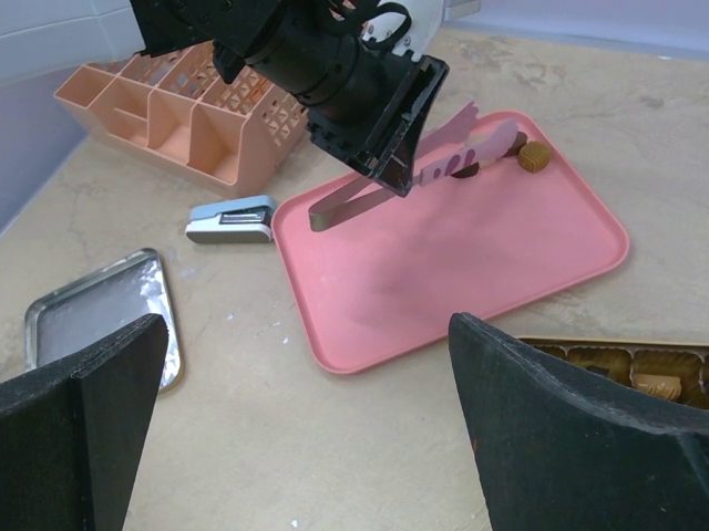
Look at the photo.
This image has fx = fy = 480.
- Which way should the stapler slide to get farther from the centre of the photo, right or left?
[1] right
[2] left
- 2
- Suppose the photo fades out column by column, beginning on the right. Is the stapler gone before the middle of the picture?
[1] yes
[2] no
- 2
